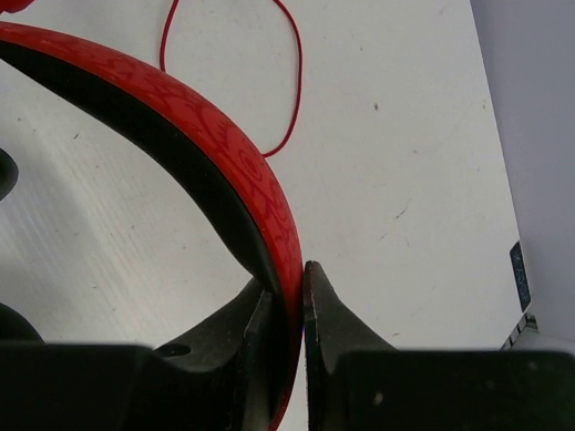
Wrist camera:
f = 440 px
The black-and-red headband at (194, 127) sits 10.2 cm from the camera.
The spot at (455, 99) sits deeper in the scene than the spot at (182, 12), by 20.1 cm.
The distance from the camera to the spot at (181, 265) comes out to 30.7 cm.
The nearer to the camera, of the spot at (471, 84) and the spot at (141, 296), is the spot at (141, 296).
